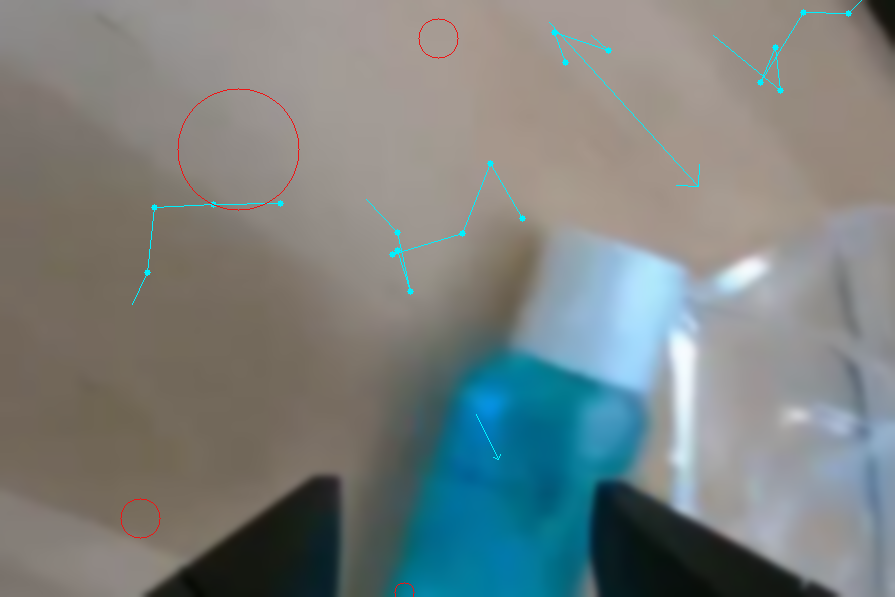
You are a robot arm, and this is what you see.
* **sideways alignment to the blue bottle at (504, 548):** 6 millimetres to the right.
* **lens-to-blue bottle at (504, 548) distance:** 114 millimetres.
